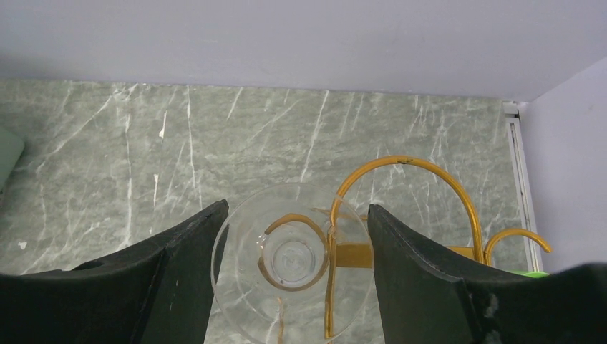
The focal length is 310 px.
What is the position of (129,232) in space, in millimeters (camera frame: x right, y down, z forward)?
(-272, 94, 467)

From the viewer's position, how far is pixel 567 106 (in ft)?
1.66

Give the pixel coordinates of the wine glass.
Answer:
(292, 259)

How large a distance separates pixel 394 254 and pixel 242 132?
0.45 m

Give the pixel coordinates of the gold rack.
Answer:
[436,170]

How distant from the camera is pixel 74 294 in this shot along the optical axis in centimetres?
5.1

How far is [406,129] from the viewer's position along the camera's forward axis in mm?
543

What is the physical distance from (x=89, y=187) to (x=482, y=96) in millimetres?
688

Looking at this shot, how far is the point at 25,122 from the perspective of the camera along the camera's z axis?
0.50 meters

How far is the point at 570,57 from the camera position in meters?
0.45

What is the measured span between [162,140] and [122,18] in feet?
0.60

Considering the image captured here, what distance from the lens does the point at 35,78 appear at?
1.693 ft

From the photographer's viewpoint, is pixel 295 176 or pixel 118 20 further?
pixel 295 176

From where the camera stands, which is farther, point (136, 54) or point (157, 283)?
point (136, 54)

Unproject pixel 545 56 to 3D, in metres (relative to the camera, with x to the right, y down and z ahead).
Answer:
(0.348, -0.168, 0.453)

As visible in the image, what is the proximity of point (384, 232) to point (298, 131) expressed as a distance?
0.43 metres

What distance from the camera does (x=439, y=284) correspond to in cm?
6.5

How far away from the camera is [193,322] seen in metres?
0.10

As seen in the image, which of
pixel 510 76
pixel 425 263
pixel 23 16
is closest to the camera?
pixel 425 263
